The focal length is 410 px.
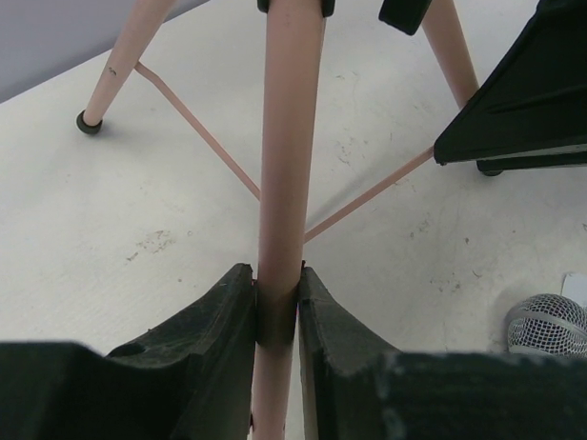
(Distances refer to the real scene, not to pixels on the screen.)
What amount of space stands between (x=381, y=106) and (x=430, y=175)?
0.277 feet

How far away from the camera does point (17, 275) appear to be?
1.008ft

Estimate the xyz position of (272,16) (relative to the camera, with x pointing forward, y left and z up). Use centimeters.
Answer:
(9.5, 0.5, 4.7)

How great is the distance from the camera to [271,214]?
0.114 metres

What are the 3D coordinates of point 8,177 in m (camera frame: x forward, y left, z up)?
(0.342, 0.240, 0.036)

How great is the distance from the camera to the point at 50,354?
0.107ft

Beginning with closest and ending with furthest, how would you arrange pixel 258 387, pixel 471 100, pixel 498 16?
pixel 258 387, pixel 471 100, pixel 498 16

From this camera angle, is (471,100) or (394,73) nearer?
(471,100)

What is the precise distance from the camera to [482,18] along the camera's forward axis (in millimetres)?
456

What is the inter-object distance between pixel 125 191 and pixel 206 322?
0.285 m

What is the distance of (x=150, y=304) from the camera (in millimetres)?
303

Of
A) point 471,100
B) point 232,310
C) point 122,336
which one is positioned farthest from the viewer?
point 122,336

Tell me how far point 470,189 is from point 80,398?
371 mm

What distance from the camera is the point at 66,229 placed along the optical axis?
0.325 meters

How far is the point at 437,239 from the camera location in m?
0.338

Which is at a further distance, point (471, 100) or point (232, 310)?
point (471, 100)

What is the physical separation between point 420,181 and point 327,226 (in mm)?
95

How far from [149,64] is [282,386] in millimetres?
362

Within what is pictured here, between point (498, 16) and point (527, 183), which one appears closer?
point (527, 183)

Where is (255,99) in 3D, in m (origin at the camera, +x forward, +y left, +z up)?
(0.390, 0.035, 0.113)

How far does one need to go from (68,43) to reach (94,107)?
0.126m

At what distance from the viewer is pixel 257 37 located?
425 millimetres

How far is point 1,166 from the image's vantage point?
0.346 meters
